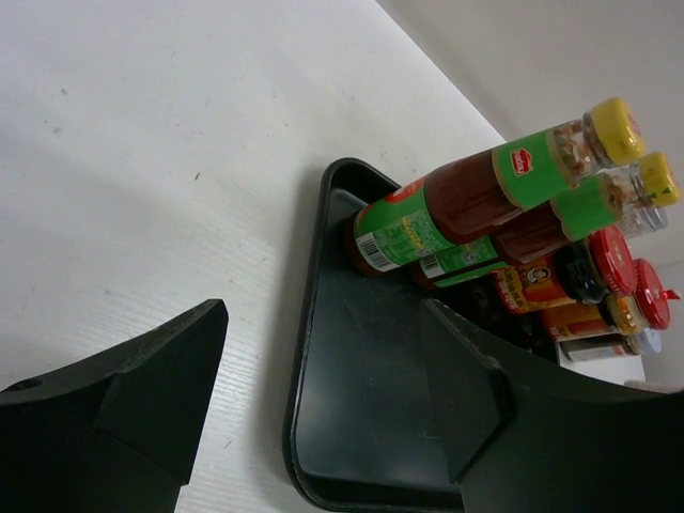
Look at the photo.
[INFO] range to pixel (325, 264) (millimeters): 303
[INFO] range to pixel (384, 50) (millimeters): 450
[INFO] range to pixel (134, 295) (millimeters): 211
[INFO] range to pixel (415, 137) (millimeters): 440
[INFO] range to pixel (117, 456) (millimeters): 76
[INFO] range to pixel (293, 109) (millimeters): 329
